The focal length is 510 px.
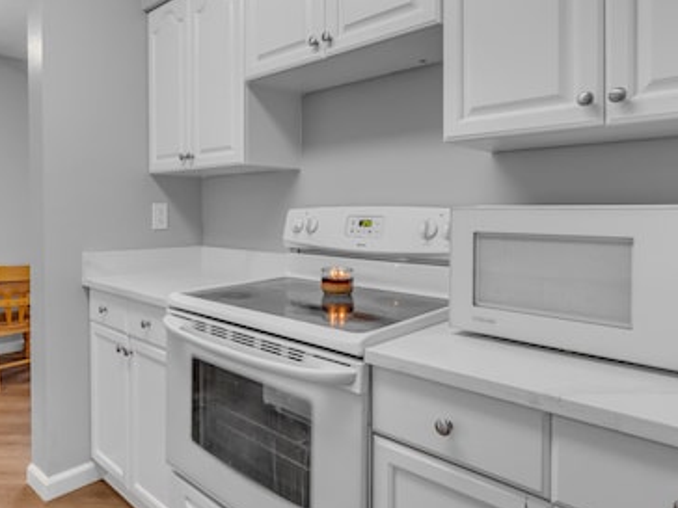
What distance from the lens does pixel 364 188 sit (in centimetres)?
193

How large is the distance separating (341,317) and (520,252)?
1.51 ft

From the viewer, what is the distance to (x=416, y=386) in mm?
1123

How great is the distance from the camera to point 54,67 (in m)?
1.94

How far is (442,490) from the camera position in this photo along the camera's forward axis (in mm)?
1117

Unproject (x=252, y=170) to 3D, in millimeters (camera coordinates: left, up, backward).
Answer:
(387, 372, -2191)

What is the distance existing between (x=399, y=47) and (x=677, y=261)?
91 cm

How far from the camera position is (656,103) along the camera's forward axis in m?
1.10

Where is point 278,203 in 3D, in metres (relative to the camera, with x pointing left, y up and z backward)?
(0.28, 0.23, -2.22)

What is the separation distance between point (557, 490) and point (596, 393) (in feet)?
0.58

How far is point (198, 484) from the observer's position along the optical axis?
1596 millimetres

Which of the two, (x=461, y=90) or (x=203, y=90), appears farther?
(x=203, y=90)

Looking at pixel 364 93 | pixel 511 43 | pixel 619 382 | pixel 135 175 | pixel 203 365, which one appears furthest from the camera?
pixel 135 175

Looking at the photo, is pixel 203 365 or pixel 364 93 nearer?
pixel 203 365

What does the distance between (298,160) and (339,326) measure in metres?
1.01

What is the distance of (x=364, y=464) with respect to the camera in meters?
1.20

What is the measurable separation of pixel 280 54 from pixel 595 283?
1177 mm

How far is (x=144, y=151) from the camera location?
2292 mm

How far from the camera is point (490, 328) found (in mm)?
1276

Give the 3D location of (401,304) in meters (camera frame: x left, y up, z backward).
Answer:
(-0.17, -0.14, -1.61)

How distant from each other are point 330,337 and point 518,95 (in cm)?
71

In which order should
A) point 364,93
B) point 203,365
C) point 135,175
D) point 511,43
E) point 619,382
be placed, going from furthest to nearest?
point 135,175 > point 364,93 > point 203,365 > point 511,43 > point 619,382

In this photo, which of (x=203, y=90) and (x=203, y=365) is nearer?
(x=203, y=365)
